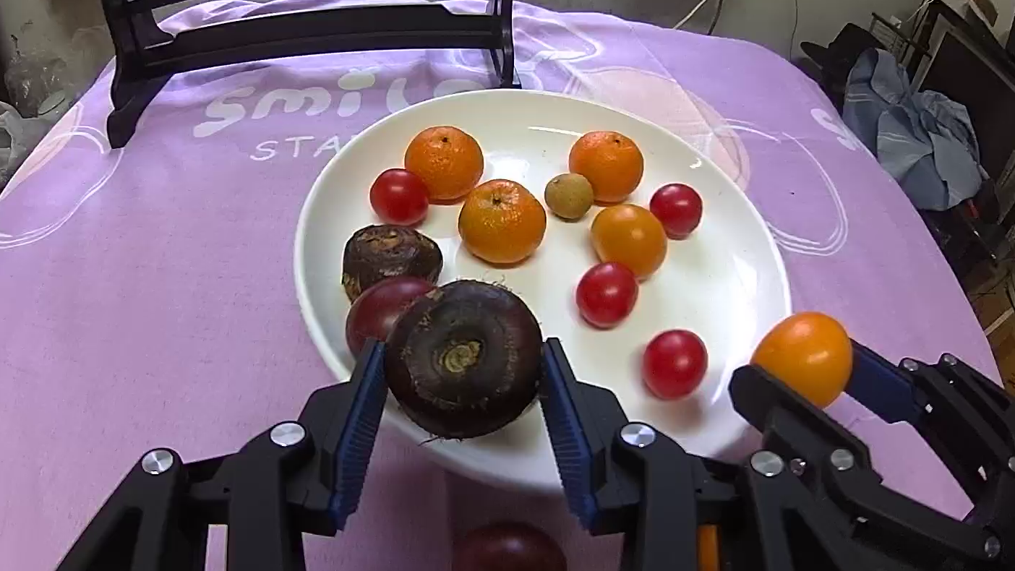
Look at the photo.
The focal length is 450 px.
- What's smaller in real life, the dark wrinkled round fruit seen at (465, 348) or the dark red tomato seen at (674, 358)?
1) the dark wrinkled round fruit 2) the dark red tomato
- 2
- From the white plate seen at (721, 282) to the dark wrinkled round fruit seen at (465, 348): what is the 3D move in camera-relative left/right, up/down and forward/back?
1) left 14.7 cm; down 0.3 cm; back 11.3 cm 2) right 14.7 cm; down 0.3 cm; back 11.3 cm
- 1
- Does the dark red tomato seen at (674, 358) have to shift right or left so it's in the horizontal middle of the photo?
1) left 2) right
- 1
